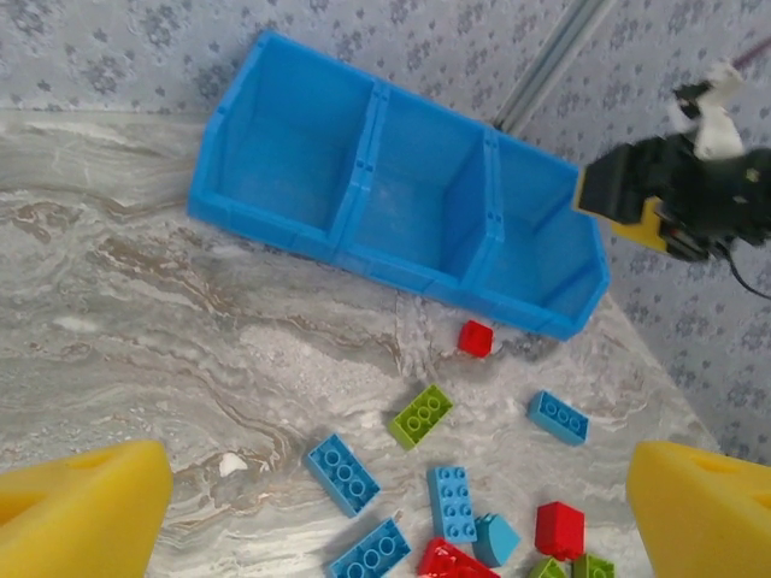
Question: With x set to the red block at (560, 523)'s center column, would img[:, :x] contain the lime green brick at (411, 426)'s center?
Answer: yes

Question: If the camera image were flipped horizontally, on which side of the lime green brick at (411, 426) would the red block at (560, 523) appear, right or left?
Answer: left

Question: If you index the photo as a matrix with rows counted from the top, does the lime green brick at (411, 426) sit in a later row than the red block at (560, 523)?
Answer: no

